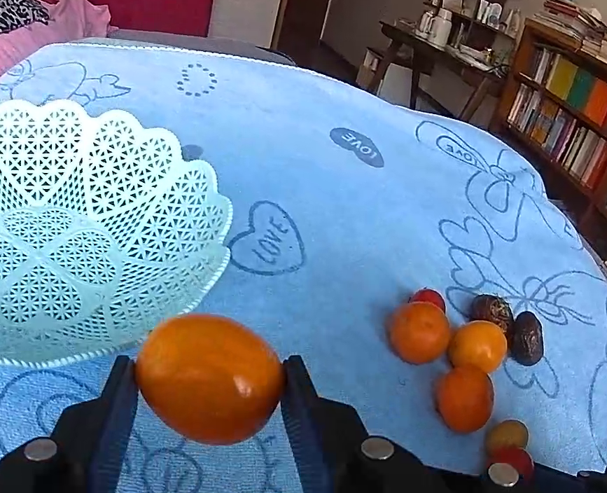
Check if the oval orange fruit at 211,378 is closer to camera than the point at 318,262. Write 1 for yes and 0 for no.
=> 1
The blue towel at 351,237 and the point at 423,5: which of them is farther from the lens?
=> The point at 423,5.
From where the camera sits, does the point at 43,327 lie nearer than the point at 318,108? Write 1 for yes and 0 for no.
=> 1
